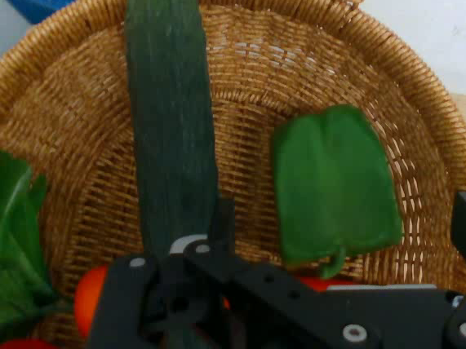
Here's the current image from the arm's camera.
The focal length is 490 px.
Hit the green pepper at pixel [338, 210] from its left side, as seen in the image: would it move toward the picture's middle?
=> no
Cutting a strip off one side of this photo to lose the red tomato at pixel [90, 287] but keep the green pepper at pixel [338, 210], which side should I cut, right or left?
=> left
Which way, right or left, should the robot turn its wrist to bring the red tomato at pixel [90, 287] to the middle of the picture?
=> left
